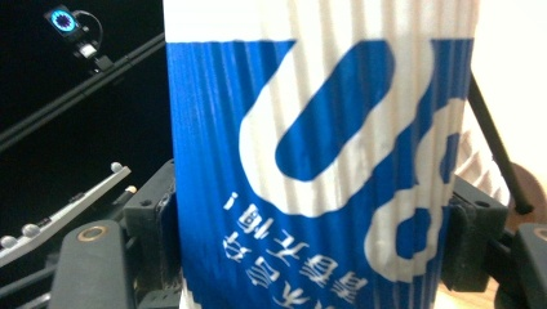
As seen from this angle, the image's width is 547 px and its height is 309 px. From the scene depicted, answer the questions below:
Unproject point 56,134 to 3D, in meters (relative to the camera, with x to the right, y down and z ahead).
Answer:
(-0.688, -0.062, 0.883)

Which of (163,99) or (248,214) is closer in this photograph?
(248,214)

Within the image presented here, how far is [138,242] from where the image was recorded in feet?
0.216

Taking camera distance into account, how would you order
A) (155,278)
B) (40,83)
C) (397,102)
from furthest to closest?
(40,83) > (155,278) > (397,102)

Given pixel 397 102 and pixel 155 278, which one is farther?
pixel 155 278

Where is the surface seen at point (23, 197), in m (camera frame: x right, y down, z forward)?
(-0.762, 0.134, 0.852)

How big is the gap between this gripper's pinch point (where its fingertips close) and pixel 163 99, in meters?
1.051

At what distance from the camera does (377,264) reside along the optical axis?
0.184 feet

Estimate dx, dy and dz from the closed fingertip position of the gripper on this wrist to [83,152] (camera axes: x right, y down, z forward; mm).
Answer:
(-638, -12, 811)

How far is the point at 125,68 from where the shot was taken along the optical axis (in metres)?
0.970

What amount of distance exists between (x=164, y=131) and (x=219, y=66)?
1.091 meters

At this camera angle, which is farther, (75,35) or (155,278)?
(75,35)

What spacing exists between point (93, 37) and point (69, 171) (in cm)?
45.8

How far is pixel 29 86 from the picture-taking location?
865mm

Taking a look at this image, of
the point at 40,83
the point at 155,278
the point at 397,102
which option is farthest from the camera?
the point at 40,83

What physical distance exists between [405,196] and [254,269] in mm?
33

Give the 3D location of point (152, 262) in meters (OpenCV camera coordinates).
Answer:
(-0.029, 0.027, 0.068)

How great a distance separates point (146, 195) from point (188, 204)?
0.66 inches

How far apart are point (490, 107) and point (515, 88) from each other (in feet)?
0.097

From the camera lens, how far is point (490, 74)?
0.315 meters

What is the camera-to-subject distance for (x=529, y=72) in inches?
10.80

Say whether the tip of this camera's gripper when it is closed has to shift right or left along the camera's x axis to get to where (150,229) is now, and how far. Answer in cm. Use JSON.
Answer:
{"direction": "left", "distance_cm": 3.8}

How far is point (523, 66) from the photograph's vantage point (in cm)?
28.9

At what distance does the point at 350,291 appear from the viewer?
0.057 m

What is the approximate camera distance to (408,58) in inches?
1.80

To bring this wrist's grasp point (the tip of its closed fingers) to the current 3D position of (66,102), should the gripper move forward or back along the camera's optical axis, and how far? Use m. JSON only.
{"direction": "forward", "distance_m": 0.774}

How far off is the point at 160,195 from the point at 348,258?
0.158ft
